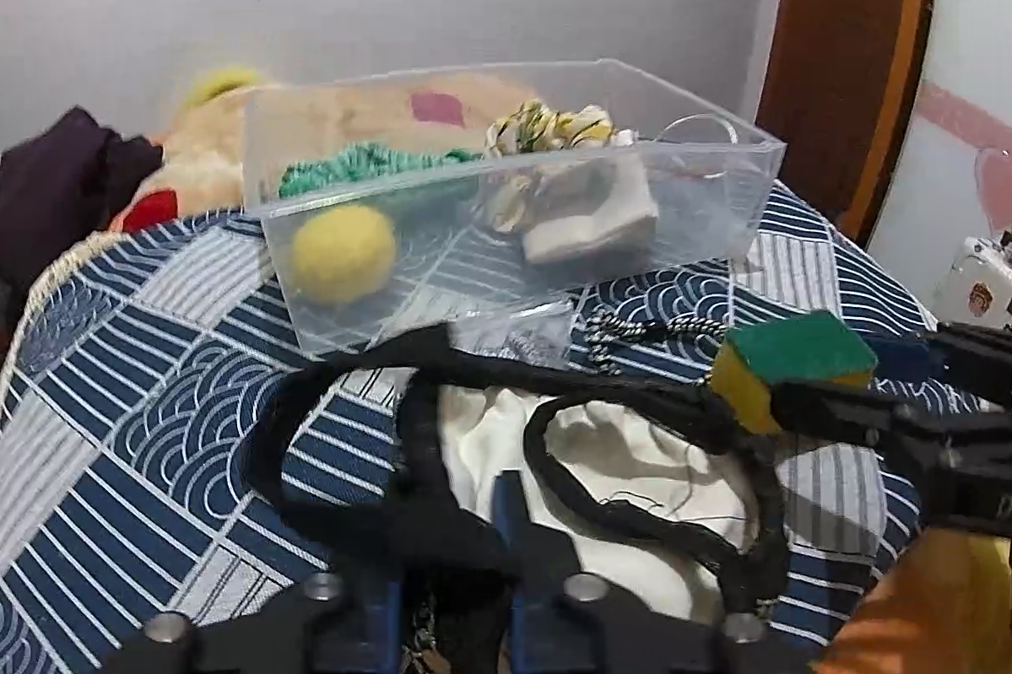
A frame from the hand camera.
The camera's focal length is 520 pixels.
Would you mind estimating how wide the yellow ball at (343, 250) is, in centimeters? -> 3.9 cm
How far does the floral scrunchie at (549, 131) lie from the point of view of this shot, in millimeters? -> 250 mm
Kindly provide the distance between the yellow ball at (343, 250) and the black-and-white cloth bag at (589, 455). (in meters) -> 0.109 m
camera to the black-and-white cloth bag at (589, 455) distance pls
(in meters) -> 0.138 m
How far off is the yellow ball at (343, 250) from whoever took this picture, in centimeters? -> 18.0 cm
